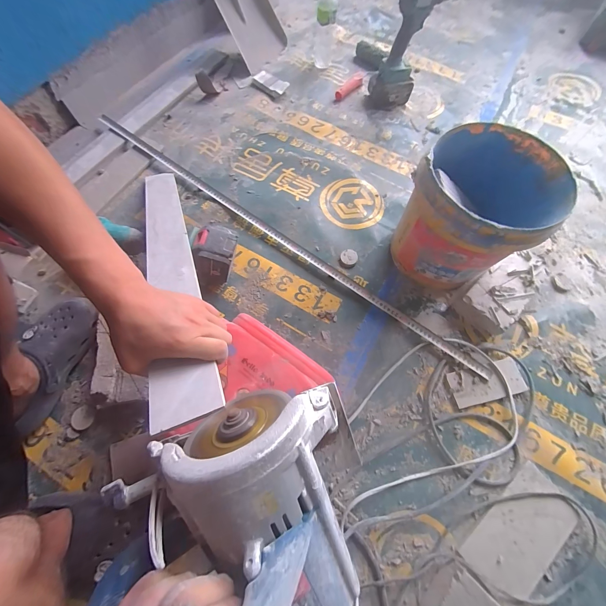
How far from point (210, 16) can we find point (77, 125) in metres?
0.57

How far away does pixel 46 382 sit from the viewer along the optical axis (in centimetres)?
48.1

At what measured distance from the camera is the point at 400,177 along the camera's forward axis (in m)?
0.76

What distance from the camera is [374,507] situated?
1.557ft

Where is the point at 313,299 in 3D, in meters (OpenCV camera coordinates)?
(0.023, -0.008, 0.617)

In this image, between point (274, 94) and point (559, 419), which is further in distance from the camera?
point (274, 94)

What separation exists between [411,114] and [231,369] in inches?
36.29

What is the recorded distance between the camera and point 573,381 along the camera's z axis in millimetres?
561

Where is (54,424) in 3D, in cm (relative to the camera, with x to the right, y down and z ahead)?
(-45.9, 22.5, 50.6)

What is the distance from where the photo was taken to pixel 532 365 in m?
0.57

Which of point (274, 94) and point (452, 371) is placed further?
point (274, 94)

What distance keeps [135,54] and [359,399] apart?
1.13 metres

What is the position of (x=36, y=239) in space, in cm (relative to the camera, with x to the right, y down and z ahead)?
(-24.8, -5.9, 25.5)

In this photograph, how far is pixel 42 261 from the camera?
24.25 inches

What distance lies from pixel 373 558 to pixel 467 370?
1.220 ft

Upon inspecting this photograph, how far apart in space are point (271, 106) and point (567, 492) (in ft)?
3.77

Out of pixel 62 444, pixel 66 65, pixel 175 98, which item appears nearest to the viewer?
pixel 62 444

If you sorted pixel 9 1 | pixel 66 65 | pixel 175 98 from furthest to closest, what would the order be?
pixel 175 98 > pixel 66 65 > pixel 9 1

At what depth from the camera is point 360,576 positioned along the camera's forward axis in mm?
438

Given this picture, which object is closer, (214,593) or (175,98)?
(214,593)

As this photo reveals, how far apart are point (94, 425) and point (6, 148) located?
47.3 cm

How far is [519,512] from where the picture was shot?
467mm

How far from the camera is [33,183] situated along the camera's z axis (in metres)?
0.24
